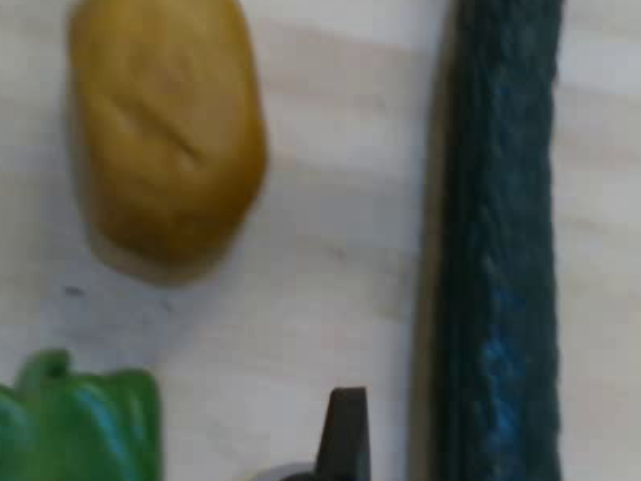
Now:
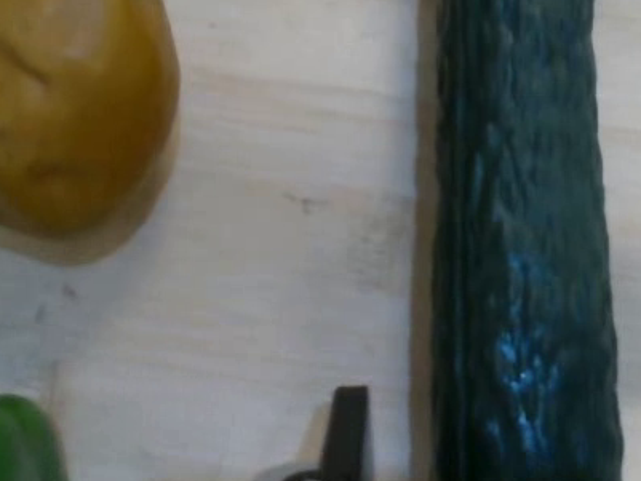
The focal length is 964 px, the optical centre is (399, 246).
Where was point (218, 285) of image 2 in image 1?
[276, 308]
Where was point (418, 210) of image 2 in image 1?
[421, 264]
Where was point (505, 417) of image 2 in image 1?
[488, 402]
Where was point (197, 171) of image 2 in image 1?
[265, 226]
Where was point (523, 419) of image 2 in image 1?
[499, 403]
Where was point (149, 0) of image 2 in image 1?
[259, 107]
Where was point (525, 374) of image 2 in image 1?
[501, 372]
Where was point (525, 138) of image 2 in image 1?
[504, 217]
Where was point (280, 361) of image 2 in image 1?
[318, 366]
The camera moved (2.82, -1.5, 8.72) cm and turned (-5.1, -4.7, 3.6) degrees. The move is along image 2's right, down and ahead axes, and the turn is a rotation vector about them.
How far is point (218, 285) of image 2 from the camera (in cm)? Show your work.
Match in image 1: (276, 308)
Lens distortion: small
Without the rotation = (276, 308) rotated by (5.1, 4.7, -3.6) degrees = (357, 227)
Shift in x = 357 - 218 = 139 px
Pixels from centre = 357 - 399 = -42 px
Depth = (focal length * move right - pixels from centre * move ahead) / shift = (964 * 2.82 - (-42) * 8.72) / 139 = (2718.48 - (-366.24)) / 139 = 3084.72 / 139 = 22.2 cm
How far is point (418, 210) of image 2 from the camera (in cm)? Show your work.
Match in image 1: (421, 264)
Lens distortion: small
Without the rotation = (421, 264) rotated by (5.1, 4.7, -3.6) degrees = (499, 174)
Shift in x = 499 - 418 = 81 px
Pixels from centre = 499 - 399 = 100 px
Depth = (focal length * move right - pixels from centre * move ahead) / shift = (964 * 2.82 - 100 * 8.72) / 81 = (2718.48 - 872) / 81 = 1846.48 / 81 = 22.8 cm
